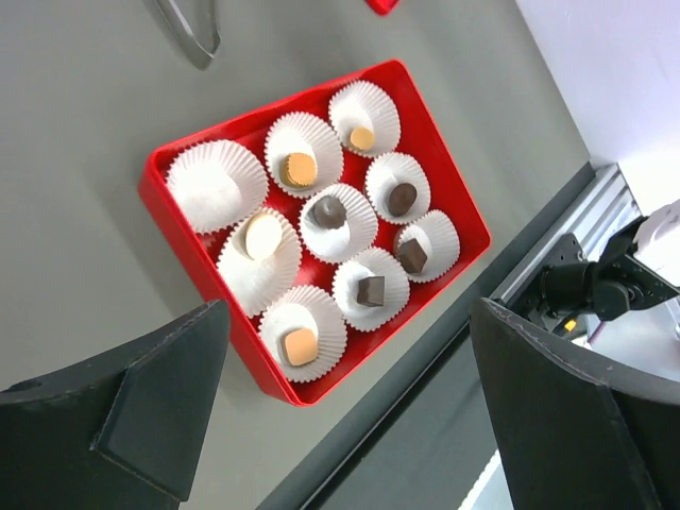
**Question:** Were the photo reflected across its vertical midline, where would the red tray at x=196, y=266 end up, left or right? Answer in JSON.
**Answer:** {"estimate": "right"}

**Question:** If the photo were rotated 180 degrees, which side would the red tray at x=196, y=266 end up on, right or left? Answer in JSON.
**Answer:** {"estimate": "right"}

